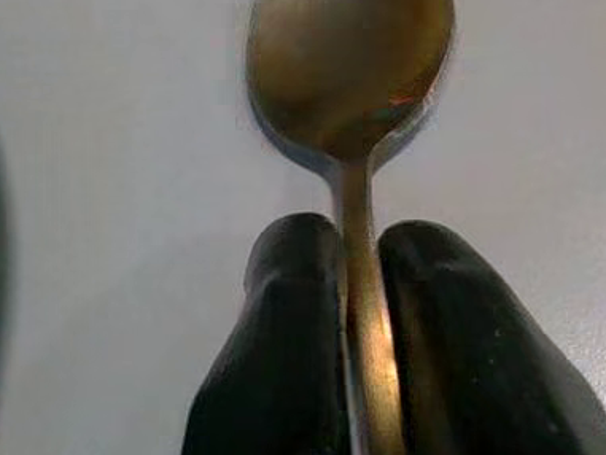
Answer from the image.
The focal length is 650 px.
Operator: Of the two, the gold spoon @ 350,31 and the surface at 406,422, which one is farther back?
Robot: The gold spoon @ 350,31.
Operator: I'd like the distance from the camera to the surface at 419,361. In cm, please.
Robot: ~7.4 centimetres.
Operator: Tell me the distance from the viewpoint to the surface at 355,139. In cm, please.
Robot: ~11.6 centimetres.
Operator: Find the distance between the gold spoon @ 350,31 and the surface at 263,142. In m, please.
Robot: ~0.026 metres.
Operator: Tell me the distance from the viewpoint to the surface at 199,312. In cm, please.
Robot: ~10.9 centimetres.
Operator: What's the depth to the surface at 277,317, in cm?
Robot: ~7.3 centimetres.
